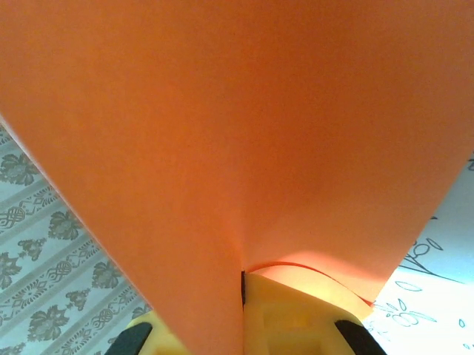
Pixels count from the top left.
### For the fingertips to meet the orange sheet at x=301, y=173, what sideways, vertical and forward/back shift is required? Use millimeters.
16 to the right, 39 up and 4 forward

